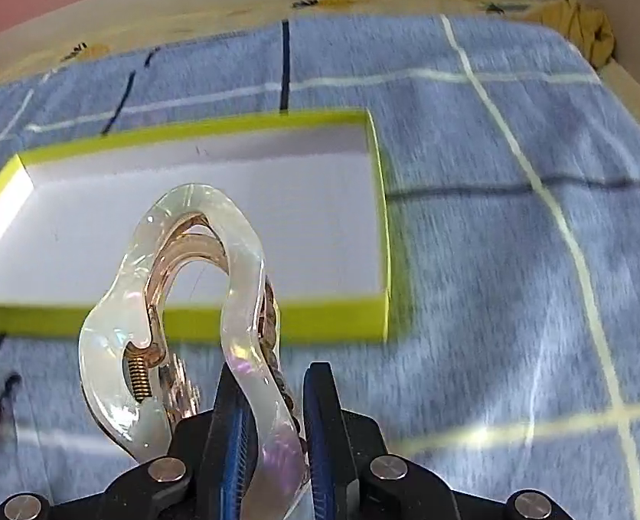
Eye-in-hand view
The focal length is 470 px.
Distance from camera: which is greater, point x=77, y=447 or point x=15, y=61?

Point x=15, y=61, I'd say.

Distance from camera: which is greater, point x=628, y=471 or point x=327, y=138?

Point x=327, y=138, I'd say.

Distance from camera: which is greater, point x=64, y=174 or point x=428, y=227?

Point x=64, y=174, I'd say.

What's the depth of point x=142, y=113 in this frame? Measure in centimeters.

Depth: 39.3 centimetres.

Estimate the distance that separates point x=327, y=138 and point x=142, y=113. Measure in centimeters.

19.4 centimetres or so.

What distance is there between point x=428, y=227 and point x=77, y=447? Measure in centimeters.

About 21.7 centimetres apart.

